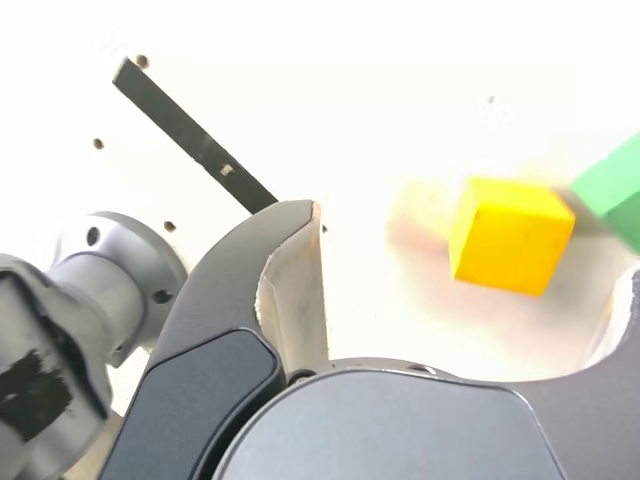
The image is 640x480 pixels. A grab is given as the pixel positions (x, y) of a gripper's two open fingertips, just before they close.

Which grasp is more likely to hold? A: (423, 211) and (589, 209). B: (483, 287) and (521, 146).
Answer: B

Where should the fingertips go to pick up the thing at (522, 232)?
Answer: [[441, 159], [565, 272]]

